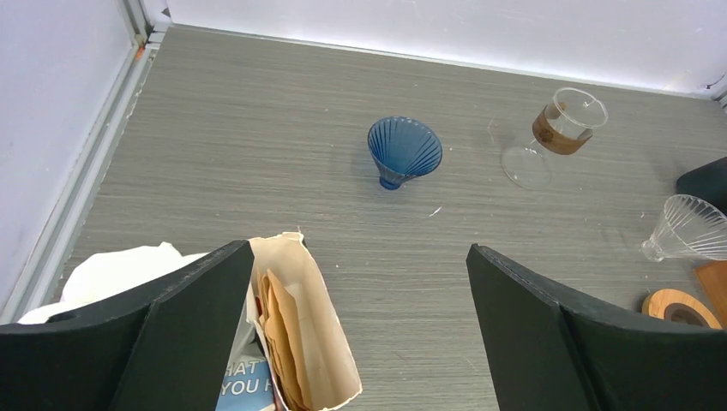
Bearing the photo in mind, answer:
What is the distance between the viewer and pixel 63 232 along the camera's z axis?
1.416 feet

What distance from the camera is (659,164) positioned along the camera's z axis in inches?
25.26

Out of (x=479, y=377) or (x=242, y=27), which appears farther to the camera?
(x=242, y=27)

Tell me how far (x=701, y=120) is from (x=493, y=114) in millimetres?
464

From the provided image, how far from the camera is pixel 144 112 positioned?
51.5 cm

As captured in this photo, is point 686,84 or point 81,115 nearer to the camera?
point 81,115

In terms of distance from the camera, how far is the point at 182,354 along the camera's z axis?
0.09 m

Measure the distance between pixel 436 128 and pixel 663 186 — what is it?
0.40m

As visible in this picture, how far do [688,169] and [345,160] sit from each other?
615 mm

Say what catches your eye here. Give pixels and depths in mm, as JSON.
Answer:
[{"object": "blue ribbed cone", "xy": [404, 150], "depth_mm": 486}, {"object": "open packet", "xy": [330, 338], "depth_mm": 280}, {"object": "white bag", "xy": [111, 273], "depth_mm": 370}]

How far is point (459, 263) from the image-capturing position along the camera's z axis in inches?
18.63

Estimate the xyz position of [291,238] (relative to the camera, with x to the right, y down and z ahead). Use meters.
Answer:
(-0.059, 0.025, 0.308)

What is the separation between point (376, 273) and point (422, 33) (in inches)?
18.33

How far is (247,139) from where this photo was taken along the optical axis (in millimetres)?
520

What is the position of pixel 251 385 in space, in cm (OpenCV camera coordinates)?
(-9.8, 15.7, 32.4)

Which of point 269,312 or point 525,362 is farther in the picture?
point 269,312

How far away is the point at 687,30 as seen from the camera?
685mm

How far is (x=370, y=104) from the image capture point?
0.60 meters
